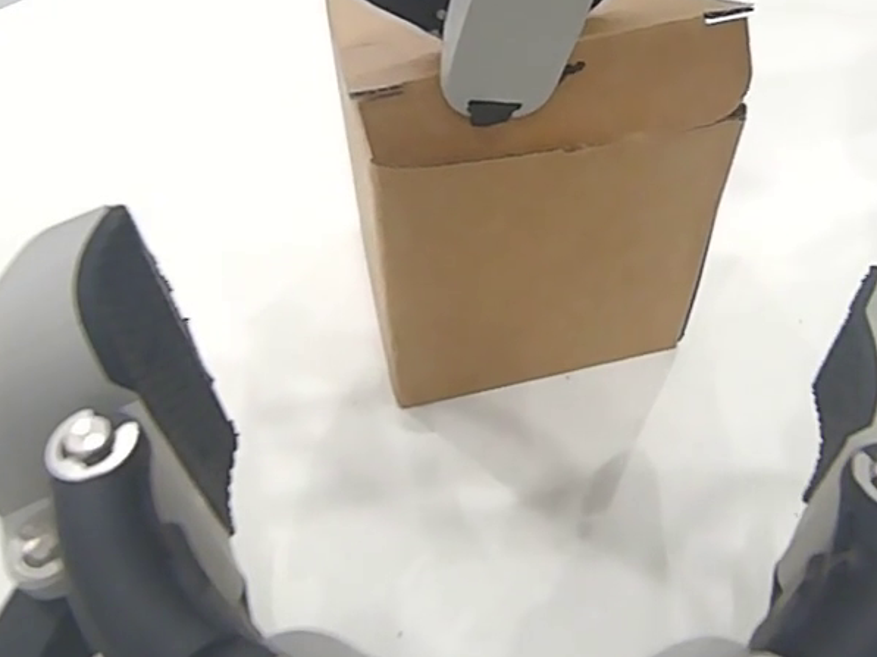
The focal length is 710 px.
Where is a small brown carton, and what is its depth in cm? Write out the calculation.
Location: (542, 221)
Edge pixels: (358, 200), (738, 143)
Size in the image = sqrt((738 - 358)^2 + (200 - 143)^2) = 384 px
Actual size: about 8.7 cm
Depth = focal length * actual size / size in the image = 710 * 8.7 / 384 = 16.1 cm
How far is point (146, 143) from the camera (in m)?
0.28
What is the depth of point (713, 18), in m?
0.14
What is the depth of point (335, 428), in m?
0.18
